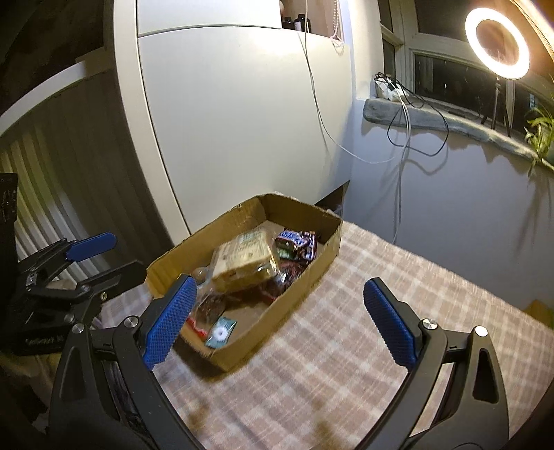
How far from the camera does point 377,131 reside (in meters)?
0.61

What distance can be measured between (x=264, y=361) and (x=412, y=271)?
0.823ft

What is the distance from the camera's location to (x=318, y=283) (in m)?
0.29

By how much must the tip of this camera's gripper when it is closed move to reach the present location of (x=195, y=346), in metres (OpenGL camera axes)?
(-0.080, -0.085, -0.037)

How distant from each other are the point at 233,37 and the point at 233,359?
501 millimetres

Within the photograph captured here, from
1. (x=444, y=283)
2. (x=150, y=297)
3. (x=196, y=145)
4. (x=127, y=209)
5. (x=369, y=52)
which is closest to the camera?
(x=444, y=283)

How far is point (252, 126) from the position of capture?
41.2 cm

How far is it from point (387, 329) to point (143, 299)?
347 mm

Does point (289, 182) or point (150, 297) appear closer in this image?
point (150, 297)

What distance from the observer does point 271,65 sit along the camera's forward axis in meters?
0.37

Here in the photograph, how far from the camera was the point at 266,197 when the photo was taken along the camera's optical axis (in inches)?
15.38

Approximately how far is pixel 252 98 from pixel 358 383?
493mm

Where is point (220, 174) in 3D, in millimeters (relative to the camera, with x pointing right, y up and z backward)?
(-114, 88, -406)

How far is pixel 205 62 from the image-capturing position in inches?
11.09

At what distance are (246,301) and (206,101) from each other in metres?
0.33

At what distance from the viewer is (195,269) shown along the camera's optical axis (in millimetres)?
305

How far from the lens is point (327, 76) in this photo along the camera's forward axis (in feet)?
1.61

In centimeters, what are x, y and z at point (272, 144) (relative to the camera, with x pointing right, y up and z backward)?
(-1.2, 17.1, -46.8)

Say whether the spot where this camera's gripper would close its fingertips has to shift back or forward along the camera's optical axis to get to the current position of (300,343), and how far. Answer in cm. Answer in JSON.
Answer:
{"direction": "forward", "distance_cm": 9.2}

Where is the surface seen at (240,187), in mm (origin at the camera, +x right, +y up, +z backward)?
(-81, 68, -455)

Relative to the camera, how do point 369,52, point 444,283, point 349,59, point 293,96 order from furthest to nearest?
point 369,52
point 349,59
point 293,96
point 444,283

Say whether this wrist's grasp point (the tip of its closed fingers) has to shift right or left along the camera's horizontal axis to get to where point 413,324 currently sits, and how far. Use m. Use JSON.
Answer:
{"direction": "right", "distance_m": 0.053}

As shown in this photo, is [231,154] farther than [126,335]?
Yes

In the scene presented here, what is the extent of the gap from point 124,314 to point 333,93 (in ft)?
2.39

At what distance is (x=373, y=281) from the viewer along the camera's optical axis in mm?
101

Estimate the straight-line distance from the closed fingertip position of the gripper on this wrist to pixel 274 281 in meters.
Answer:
0.14

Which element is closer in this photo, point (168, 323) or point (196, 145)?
point (168, 323)
